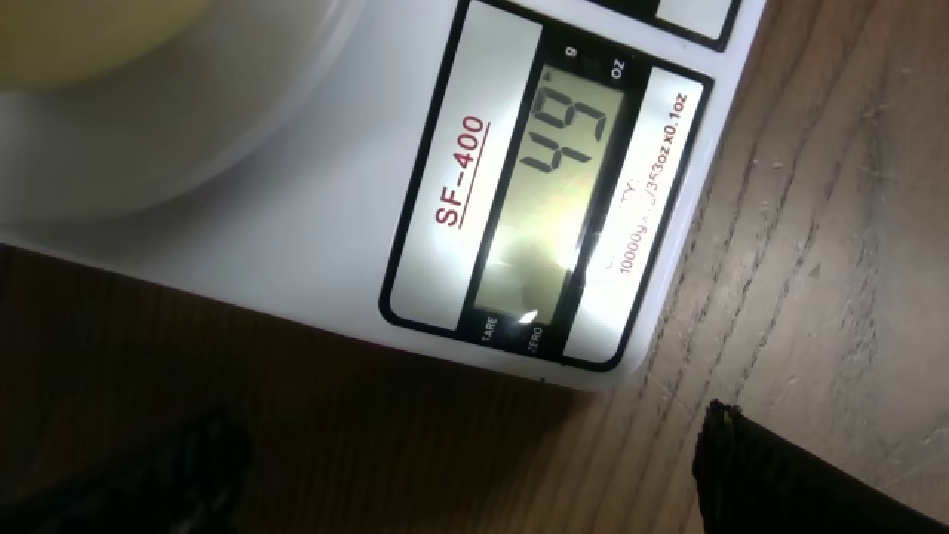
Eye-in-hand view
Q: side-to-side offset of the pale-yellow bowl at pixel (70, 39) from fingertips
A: Close to 6.2 cm left.
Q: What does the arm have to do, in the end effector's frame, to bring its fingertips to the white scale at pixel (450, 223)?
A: Move the gripper 0.5 cm left, 3.7 cm up and 2.3 cm forward.
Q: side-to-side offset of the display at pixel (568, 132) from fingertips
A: Close to 2.0 cm right.
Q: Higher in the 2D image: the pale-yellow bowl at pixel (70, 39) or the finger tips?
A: In the 2D image, the pale-yellow bowl at pixel (70, 39) appears higher than the finger tips.
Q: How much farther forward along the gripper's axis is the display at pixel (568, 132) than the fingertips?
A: Close to 3.2 cm.
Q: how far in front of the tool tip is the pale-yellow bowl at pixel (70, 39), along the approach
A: Approx. 1.1 cm.
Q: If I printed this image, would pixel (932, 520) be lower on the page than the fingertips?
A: Yes.
